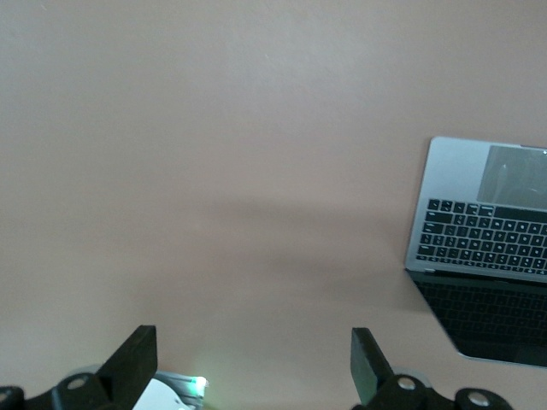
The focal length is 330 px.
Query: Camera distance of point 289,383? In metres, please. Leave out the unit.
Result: 0.604
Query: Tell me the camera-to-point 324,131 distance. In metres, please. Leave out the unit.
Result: 0.488
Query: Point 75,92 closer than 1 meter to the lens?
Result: yes
